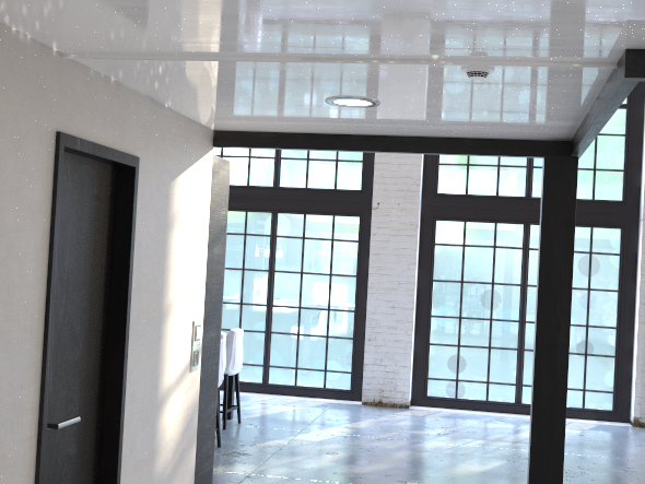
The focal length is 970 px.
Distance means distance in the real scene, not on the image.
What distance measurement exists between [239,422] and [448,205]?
3.70m

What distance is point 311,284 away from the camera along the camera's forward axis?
11.7 meters

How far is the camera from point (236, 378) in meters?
9.46

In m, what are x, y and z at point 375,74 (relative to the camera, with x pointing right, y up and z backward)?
(0.18, 0.58, -3.36)

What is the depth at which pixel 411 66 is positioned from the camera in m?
3.18

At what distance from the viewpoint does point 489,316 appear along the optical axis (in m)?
11.4

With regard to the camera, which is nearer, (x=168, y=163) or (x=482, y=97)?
(x=482, y=97)

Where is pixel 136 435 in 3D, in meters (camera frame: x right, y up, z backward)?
(-0.80, -0.83, -4.16)

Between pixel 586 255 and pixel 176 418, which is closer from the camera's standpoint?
pixel 176 418

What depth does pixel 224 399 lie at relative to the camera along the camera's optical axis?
30.1ft

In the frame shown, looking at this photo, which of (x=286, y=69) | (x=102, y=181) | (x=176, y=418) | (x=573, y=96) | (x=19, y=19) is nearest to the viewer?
(x=19, y=19)

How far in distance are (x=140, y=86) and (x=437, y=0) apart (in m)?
1.78

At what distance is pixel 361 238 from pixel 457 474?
14.3 feet

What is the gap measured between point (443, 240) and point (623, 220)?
2057 millimetres

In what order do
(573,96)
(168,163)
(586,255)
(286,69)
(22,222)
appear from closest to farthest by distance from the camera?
1. (22,222)
2. (286,69)
3. (573,96)
4. (168,163)
5. (586,255)

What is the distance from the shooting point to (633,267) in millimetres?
11032

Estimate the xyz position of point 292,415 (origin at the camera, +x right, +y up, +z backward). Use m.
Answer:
(-0.32, -1.82, -10.18)

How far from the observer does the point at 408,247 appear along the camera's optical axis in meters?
11.2

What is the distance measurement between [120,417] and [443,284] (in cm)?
785

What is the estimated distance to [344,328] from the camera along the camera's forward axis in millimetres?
11646

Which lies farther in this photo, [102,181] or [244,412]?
[244,412]

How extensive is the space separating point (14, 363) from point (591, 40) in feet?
6.56

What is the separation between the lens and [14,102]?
2.97m
